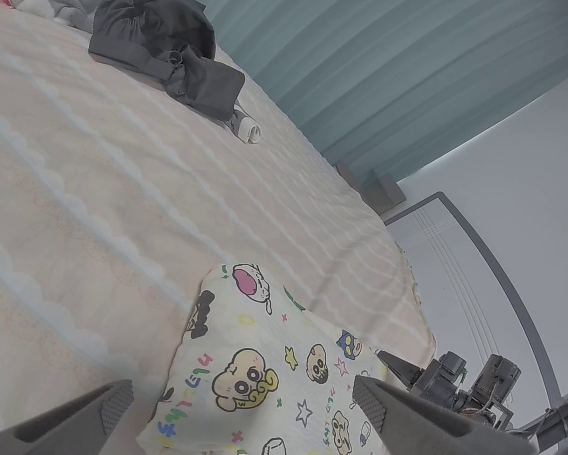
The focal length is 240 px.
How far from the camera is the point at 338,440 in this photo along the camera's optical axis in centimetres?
18.0

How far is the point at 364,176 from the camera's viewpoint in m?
1.723

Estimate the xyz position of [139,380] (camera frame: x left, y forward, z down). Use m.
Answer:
(0.096, 0.118, 0.102)

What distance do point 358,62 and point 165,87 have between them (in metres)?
1.249

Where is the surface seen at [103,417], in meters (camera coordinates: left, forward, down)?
(0.063, 0.051, 0.068)

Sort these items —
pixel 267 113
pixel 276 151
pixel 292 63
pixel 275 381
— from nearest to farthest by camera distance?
pixel 275 381, pixel 276 151, pixel 267 113, pixel 292 63

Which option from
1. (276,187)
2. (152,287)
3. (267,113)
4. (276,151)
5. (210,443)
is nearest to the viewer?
(210,443)

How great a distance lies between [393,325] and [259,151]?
49.8 cm

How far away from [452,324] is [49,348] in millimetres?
1054

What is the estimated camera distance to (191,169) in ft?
0.974

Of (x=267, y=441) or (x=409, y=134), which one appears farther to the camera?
(x=409, y=134)

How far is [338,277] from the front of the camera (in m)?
0.476

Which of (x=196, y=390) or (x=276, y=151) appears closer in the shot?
(x=196, y=390)

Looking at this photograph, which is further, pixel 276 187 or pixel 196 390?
pixel 276 187

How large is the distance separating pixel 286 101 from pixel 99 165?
4.505 feet

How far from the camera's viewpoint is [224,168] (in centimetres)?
36.6

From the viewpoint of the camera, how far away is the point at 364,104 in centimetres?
135.8

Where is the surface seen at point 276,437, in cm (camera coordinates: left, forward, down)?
(-0.1, 12.3, 14.2)

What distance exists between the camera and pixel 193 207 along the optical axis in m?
0.259

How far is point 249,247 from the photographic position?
30.4 centimetres

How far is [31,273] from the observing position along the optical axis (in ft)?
0.316

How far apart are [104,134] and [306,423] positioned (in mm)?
348

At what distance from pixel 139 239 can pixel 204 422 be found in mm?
155
